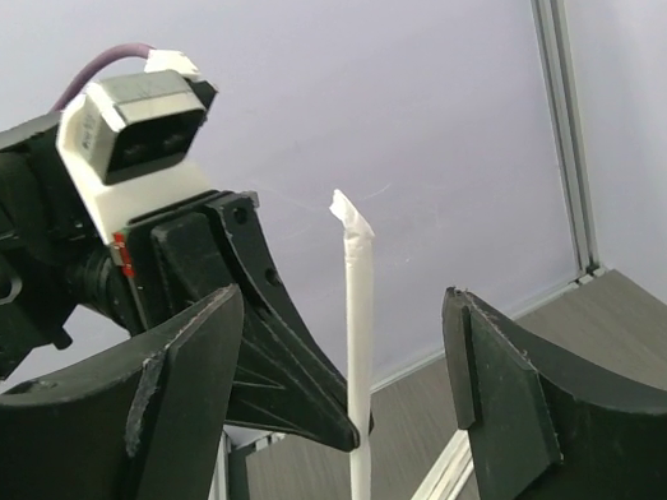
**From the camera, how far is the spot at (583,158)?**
76.9 cm.

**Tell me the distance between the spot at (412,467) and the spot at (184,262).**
59.8 cm.

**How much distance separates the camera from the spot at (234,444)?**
89.8 cm.

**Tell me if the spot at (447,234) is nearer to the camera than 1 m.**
Yes.

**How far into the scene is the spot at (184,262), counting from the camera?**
21.6 cm.

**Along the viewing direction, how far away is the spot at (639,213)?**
70.5 cm.

